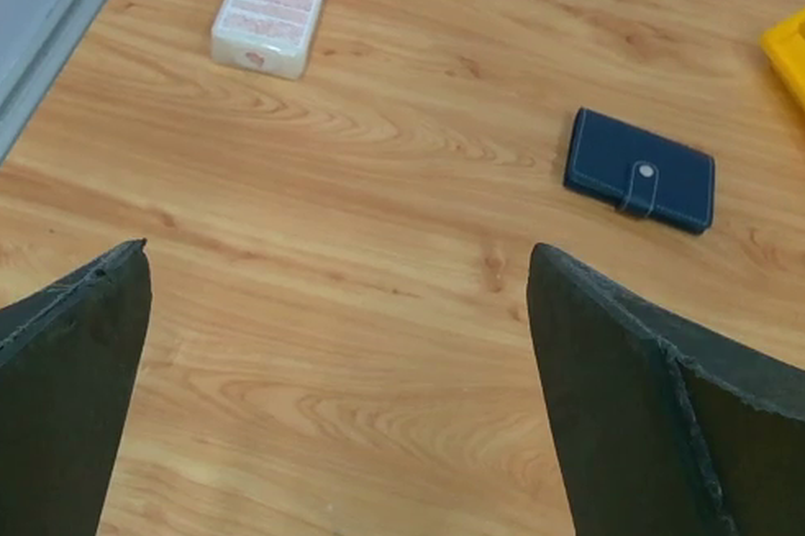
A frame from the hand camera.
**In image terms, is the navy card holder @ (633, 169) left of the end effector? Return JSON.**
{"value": false}

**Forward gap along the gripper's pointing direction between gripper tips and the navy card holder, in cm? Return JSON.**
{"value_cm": 23.7}

